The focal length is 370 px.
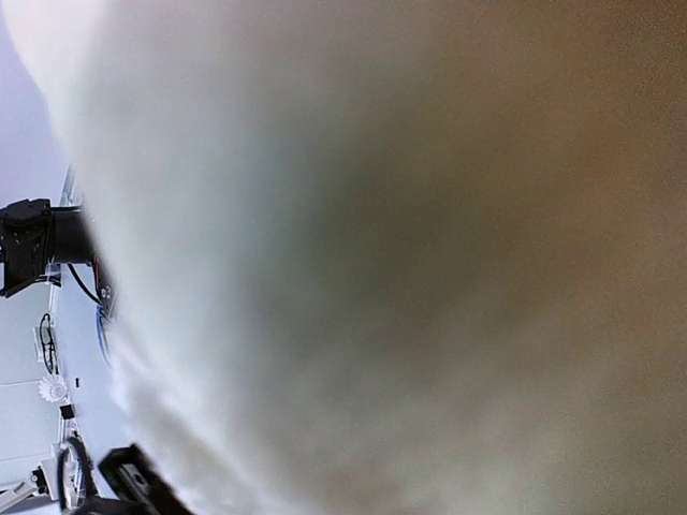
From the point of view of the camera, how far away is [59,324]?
606 mm

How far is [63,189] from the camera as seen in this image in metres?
0.495

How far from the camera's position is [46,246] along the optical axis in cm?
31.9

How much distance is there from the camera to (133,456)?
15.3 centimetres

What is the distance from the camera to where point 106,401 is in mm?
424

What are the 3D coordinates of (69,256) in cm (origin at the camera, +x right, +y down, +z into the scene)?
(-30.9, -0.1, 35.2)

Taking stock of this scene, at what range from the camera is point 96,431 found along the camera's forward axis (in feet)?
1.581

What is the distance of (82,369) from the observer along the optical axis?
0.501 metres

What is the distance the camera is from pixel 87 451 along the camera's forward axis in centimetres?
54.3

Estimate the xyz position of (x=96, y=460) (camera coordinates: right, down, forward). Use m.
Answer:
(-0.441, 0.373, 0.508)

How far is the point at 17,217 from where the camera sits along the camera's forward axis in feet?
0.906
